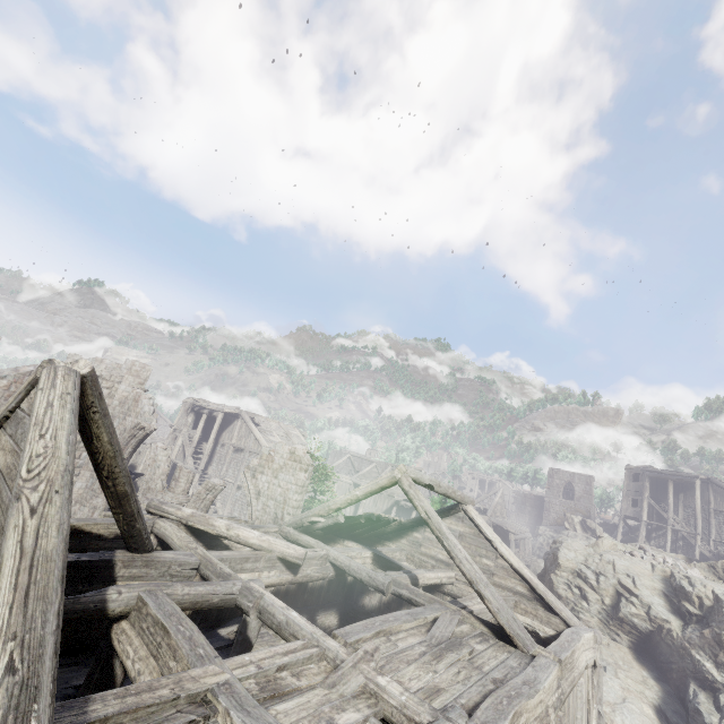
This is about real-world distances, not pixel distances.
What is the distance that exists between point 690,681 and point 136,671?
20.4 metres

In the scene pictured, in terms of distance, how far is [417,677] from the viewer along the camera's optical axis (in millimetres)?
5828

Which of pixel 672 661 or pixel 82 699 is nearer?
pixel 82 699

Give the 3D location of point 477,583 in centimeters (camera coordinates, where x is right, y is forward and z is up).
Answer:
(289, 902, -551)

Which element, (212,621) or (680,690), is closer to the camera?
(212,621)

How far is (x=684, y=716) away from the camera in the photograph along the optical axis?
14.1m

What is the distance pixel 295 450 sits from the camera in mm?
16156

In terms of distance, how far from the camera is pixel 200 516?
1035 cm

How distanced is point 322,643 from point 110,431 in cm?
488

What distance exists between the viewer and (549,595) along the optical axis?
38.6 feet

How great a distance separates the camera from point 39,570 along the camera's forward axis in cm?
296

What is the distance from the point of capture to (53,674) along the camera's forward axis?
2.59 metres

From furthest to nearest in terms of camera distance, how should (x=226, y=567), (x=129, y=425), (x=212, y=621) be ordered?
1. (x=129, y=425)
2. (x=212, y=621)
3. (x=226, y=567)

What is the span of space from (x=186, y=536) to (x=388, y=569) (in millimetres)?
7038

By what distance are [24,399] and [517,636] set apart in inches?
411

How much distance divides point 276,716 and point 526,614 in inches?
422

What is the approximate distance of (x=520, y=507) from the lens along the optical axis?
192 ft

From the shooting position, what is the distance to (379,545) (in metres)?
15.9

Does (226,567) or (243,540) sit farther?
(243,540)

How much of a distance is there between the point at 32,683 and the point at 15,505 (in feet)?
5.20

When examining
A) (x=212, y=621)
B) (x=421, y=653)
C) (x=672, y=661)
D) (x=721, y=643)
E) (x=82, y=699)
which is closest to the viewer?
(x=82, y=699)

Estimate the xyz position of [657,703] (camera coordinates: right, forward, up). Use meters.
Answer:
(12.00, 14.69, -13.84)

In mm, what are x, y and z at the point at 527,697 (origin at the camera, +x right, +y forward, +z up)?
(2775, 6062, -5617)
